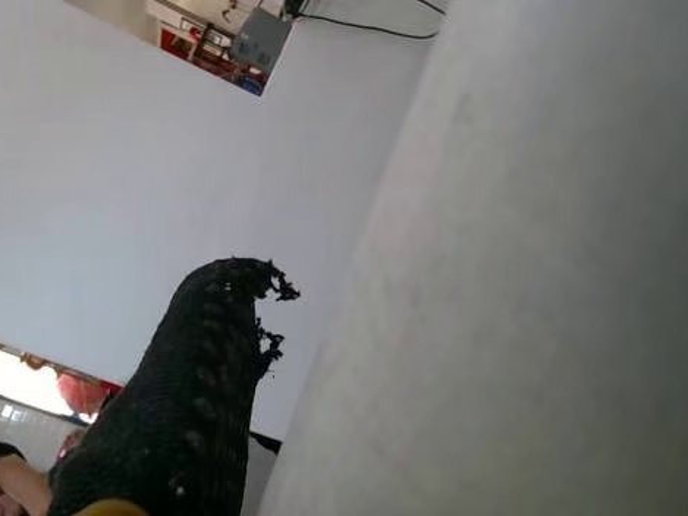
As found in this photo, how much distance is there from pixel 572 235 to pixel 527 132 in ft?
0.13

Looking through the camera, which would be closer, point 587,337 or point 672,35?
point 587,337

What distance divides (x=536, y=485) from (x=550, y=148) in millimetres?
60

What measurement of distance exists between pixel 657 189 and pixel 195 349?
0.08 meters

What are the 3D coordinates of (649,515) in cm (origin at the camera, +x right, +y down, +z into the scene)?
(3.5, 2.9, 6.9)

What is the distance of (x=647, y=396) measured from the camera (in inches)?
2.75

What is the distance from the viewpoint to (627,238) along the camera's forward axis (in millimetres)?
74

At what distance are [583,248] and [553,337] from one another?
0.039 ft

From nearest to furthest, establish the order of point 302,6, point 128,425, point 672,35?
point 128,425, point 672,35, point 302,6

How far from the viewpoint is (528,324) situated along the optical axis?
0.07m

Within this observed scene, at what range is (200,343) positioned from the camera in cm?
7.4

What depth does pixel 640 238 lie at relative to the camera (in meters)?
0.07

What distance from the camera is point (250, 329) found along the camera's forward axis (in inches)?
3.30

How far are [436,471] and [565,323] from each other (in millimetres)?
24

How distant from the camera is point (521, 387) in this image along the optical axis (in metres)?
0.07

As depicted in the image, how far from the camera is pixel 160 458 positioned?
0.06 m

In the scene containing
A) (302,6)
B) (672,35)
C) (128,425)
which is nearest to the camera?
(128,425)

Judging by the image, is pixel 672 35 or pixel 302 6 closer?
pixel 672 35

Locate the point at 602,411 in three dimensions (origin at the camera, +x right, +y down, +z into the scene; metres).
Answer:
(0.030, 0.018, 0.070)

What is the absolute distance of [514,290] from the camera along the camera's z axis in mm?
75

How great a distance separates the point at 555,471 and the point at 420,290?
1.06 inches

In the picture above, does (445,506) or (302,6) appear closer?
(445,506)

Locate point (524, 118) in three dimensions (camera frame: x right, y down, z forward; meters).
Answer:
(0.033, -0.026, 0.110)
